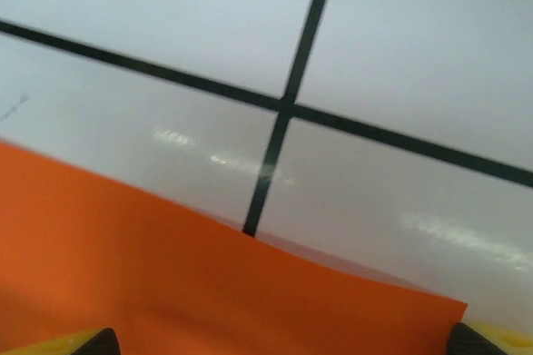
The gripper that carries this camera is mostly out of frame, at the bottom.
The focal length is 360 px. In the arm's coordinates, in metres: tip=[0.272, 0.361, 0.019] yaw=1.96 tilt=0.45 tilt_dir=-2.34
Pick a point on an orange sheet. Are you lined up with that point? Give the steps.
Orange sheet: pixel (241, 333)
Going straight down, the gripper lands at: (287, 333)
Offset right in the image ≈ -0.013 m
Offset up in the image ≈ -0.001 m
Image right, in the arm's axes = (cos(yaw), sin(yaw)) = (cos(1.96), sin(1.96)) = (-0.379, 0.925)
Image up, in the arm's axes = (-sin(yaw), cos(yaw)) = (-0.925, -0.379)
Move = offset right × image right + offset up × image up = -0.013 × (-0.379, 0.925) + (-0.001) × (-0.925, -0.379) = (0.006, -0.012) m
Target = tip + move = (0.272, 0.361) + (0.006, -0.012) = (0.278, 0.349) m
Length of the move = √(0.006² + (-0.012)²) = 0.013 m
Lined up (within 0.02 m)? 0.013 < 0.02, so yes
